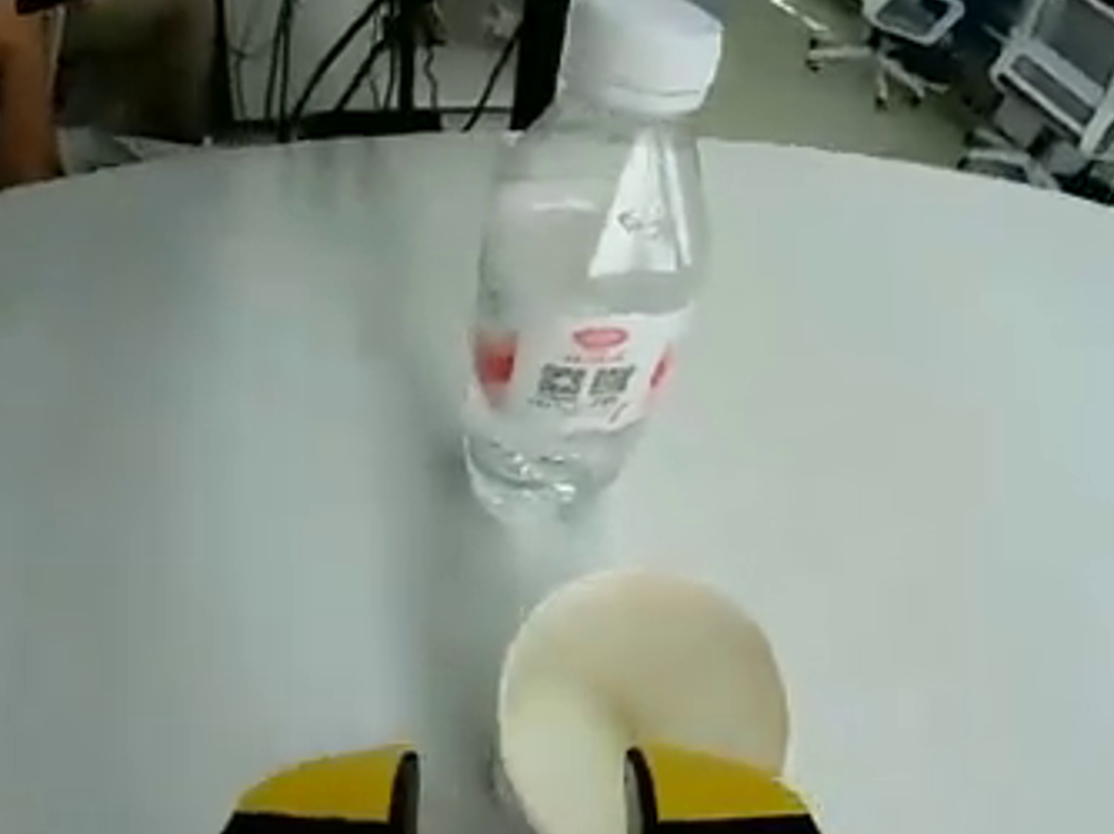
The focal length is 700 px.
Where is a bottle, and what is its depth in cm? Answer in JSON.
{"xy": [592, 258], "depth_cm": 15.3}
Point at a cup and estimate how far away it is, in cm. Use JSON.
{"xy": [638, 655], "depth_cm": 15.6}
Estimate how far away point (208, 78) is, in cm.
132.1
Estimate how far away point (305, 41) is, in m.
1.438
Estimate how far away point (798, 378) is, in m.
0.311
